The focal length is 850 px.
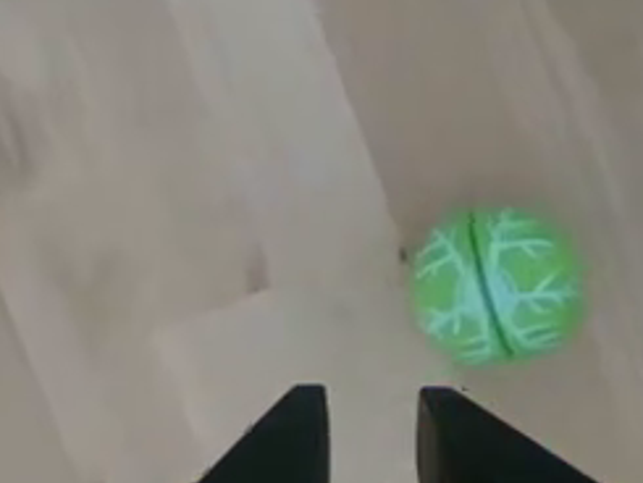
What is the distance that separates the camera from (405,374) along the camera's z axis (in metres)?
0.287

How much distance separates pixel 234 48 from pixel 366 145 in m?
0.054

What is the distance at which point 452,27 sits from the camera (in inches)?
10.97

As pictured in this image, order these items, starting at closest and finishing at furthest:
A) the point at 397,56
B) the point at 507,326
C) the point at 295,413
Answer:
1. the point at 295,413
2. the point at 507,326
3. the point at 397,56

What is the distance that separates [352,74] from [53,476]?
0.175 metres

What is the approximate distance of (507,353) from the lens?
0.250 meters

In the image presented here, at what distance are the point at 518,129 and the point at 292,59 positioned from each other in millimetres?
77

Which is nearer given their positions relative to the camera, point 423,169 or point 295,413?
point 295,413

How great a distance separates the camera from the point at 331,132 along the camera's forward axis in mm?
283

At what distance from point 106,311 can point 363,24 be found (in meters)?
0.130

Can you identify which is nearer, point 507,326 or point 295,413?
point 295,413

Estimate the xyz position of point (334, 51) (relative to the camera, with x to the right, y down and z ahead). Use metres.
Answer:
(0.004, -0.062, 0.282)

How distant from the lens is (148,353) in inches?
11.53

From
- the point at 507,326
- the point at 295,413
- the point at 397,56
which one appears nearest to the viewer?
the point at 295,413

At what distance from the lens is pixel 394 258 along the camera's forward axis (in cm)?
28.5

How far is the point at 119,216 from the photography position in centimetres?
29.1

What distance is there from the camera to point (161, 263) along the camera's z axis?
0.291m

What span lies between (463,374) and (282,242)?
7.5 cm

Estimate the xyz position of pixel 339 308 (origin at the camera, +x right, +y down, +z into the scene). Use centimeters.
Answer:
(0.6, 2.3, 28.7)

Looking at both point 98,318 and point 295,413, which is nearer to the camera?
point 295,413

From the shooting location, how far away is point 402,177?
283 mm

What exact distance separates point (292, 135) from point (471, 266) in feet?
0.253

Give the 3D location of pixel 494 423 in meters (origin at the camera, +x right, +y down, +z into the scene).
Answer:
(0.020, 0.021, 0.096)
